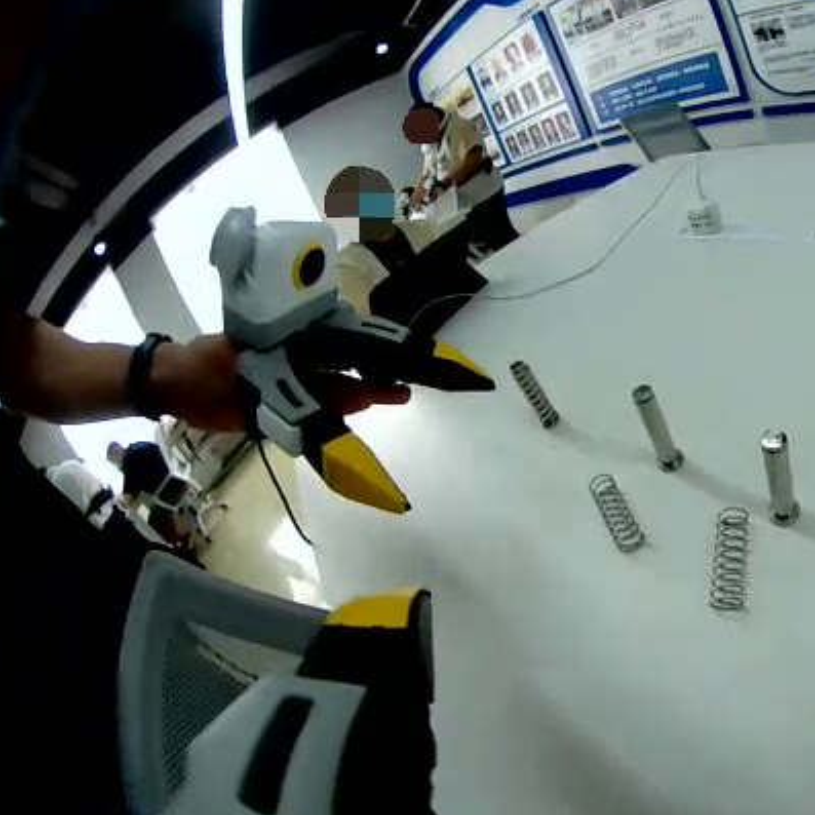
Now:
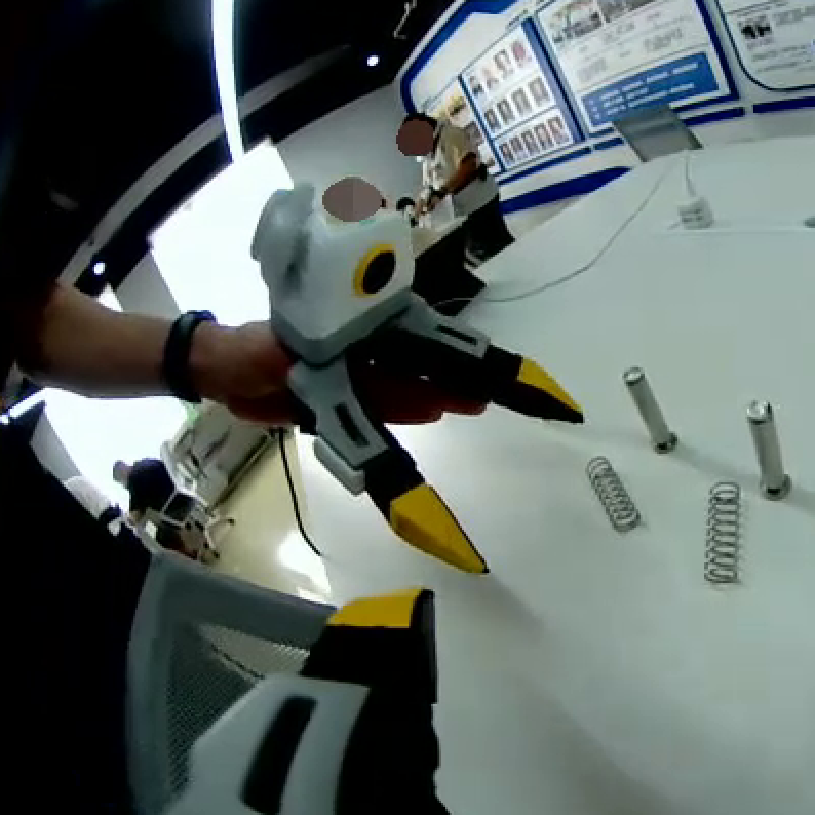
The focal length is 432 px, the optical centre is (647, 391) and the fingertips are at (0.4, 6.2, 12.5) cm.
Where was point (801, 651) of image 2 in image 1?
[805, 679]
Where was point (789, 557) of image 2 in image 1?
[797, 585]
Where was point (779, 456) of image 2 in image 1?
[790, 484]
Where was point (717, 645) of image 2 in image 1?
[721, 672]
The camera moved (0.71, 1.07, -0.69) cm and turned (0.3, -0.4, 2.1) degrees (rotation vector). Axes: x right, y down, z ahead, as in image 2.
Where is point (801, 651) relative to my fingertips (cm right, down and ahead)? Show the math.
Same point in image 1: (805, 679)
Lens distortion: too large to triangulate
Estimated depth ≈ 14.6 cm
Right of the camera ≈ 6.3 cm
Down from the camera ≈ 10.7 cm
From the fingertips = (right, down, depth) - fingertips = (6.3, 10.7, 14.6) - (0.4, 6.2, 12.5) = (5.9, 4.5, 2.1) cm
Would the fingertips close on that exact spot? no
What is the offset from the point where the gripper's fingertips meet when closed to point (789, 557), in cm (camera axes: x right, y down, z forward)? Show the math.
Same point in image 1: (797, 585)
Lens distortion: too large to triangulate
Estimated depth ≈ 18.2 cm
Right of the camera ≈ 6.6 cm
Down from the camera ≈ 7.7 cm
From the fingertips = (right, down, depth) - fingertips = (6.6, 7.7, 18.2) - (0.4, 6.2, 12.5) = (6.2, 1.5, 5.7) cm
Would the fingertips close on that exact spot? no
